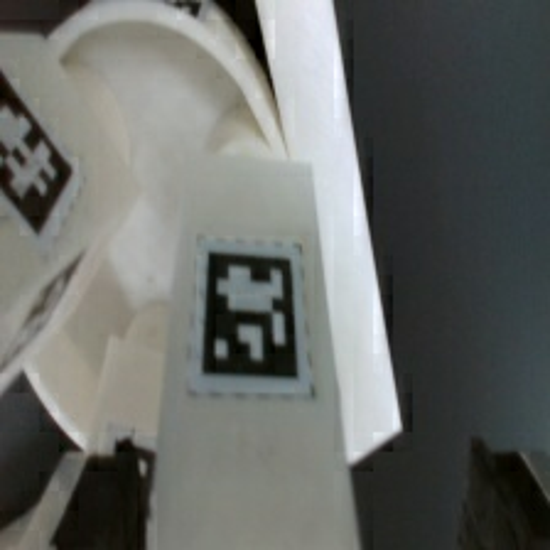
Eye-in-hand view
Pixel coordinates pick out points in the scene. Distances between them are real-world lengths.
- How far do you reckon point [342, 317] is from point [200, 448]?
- 7.9 cm
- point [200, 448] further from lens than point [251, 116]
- no
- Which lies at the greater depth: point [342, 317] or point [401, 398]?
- point [401, 398]
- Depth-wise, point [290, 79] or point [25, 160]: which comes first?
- point [25, 160]
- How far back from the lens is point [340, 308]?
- 14.1 cm
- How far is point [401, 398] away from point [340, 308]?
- 7.2 cm
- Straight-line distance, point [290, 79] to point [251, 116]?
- 1.9 cm
